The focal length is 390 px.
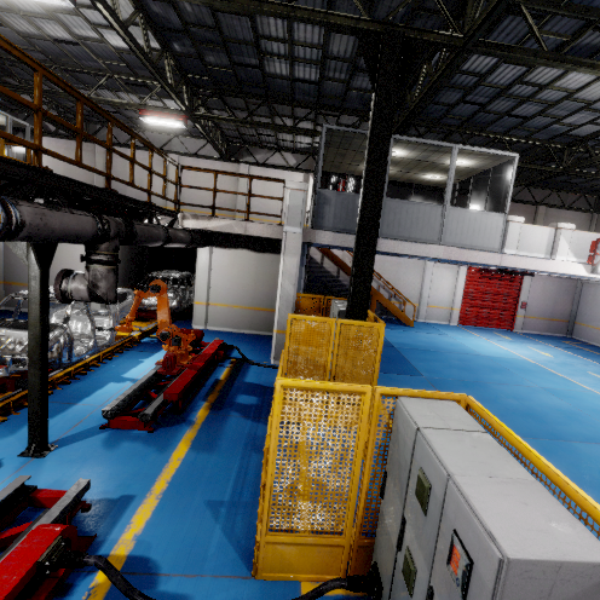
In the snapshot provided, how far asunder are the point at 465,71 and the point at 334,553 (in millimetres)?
12497

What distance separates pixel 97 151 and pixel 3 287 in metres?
10.5

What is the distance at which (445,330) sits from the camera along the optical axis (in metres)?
21.5

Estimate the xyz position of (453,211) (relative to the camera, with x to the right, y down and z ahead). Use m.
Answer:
(4.74, -2.73, 11.68)

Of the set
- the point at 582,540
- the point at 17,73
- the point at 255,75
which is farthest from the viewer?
the point at 17,73

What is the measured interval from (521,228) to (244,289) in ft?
33.2

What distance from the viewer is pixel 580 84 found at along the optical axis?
10.8 meters

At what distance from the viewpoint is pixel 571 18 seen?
8230 millimetres

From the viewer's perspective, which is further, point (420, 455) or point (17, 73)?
point (17, 73)

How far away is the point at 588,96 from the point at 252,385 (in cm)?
1315

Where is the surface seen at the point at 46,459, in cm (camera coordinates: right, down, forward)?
(-377, 240, 607)

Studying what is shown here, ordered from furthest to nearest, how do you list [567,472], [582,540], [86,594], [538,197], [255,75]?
1. [538,197]
2. [255,75]
3. [567,472]
4. [86,594]
5. [582,540]

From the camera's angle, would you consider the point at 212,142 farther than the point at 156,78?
Yes

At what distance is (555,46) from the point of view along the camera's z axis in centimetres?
927

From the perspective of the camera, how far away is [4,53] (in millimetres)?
15175

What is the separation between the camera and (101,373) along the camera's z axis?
9877mm

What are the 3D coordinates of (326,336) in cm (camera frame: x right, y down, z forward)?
(56, 77, 786)

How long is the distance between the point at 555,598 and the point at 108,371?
10.2 metres

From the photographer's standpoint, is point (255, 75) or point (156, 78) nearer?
point (156, 78)

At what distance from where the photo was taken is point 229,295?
15639 millimetres

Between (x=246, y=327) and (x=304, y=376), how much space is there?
8.14m

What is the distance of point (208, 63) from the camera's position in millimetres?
13332

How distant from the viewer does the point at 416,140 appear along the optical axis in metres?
11.4
